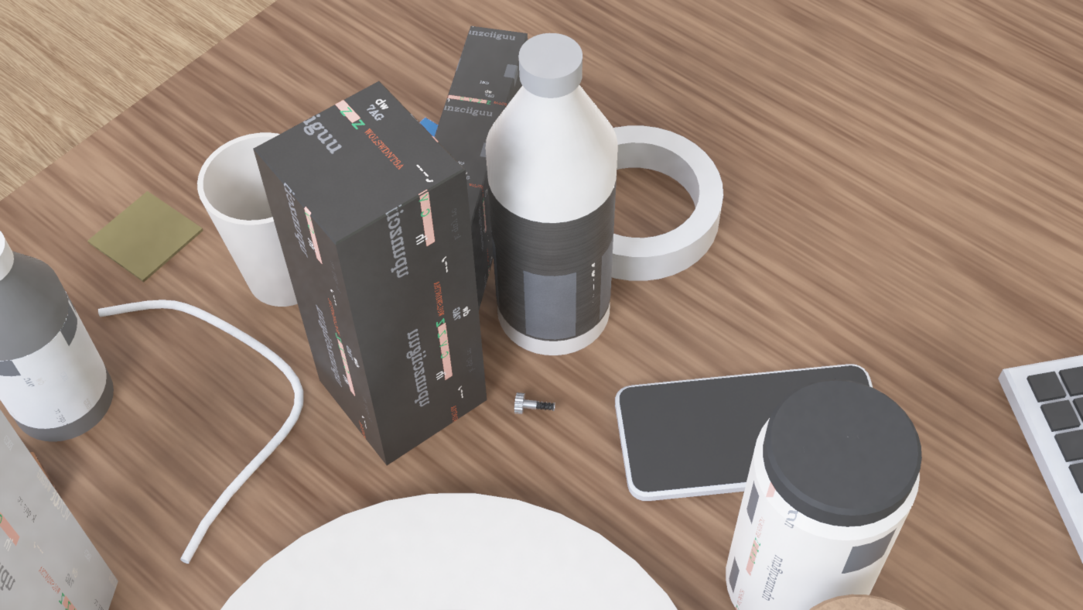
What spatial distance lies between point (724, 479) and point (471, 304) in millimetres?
170

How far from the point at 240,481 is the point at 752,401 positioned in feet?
0.941

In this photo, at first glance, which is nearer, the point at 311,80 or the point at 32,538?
the point at 32,538

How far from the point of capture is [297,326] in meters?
0.791

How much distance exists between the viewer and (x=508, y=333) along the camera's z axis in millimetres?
781

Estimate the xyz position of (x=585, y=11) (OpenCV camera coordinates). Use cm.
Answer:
(3.1, -20.8, 94.1)

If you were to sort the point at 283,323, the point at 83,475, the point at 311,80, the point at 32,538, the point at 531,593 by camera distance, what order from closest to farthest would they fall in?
the point at 32,538 < the point at 531,593 < the point at 83,475 < the point at 283,323 < the point at 311,80

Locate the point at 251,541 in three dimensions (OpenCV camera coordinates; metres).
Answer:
(-0.155, 0.127, 0.712)

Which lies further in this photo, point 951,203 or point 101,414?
point 951,203

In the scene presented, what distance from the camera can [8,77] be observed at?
2023mm

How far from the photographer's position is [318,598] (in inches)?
26.74

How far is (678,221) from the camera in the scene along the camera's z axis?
32.77 inches

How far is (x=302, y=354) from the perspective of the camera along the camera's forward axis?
30.69 inches

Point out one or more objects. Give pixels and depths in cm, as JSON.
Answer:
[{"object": "bottle", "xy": [551, 203], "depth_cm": 66.2}, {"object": "bolt", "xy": [531, 404], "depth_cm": 74.8}]

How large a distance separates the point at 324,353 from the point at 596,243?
0.517 ft

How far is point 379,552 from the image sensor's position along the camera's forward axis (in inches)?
27.19

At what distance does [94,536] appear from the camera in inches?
28.13

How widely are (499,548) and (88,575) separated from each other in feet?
0.674
